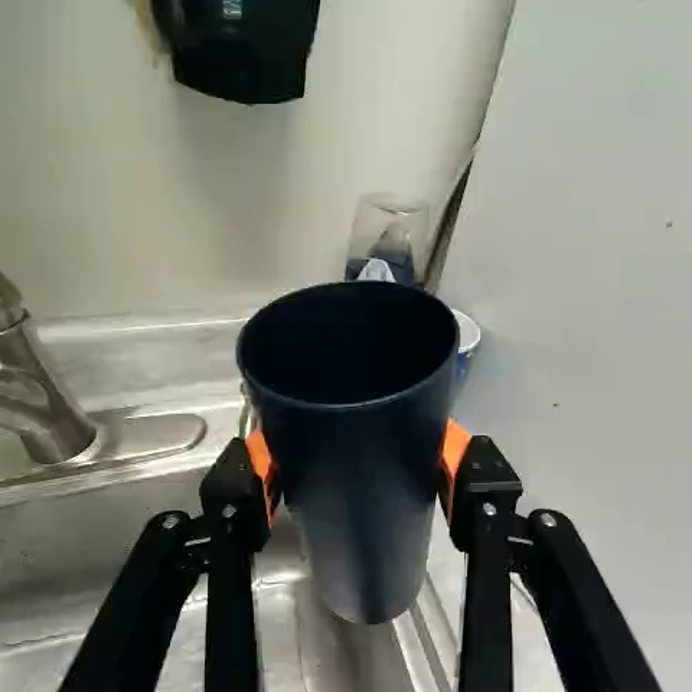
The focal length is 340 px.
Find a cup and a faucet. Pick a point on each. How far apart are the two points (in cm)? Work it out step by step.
Cup: at (348, 364), depth ≈ 16.4 cm
Faucet: at (15, 392), depth ≈ 26.4 cm
Gap in the image plane ≈ 26.4 cm
Depth gap = 26.4 − 16.4 = 10.0 cm
Straight-line distance = √(gap in the image plane² + depth gap²) = √(26.4² + 10.0²) = 28.2 cm
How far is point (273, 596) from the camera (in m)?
0.44
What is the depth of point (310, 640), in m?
0.41
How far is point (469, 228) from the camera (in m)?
0.36
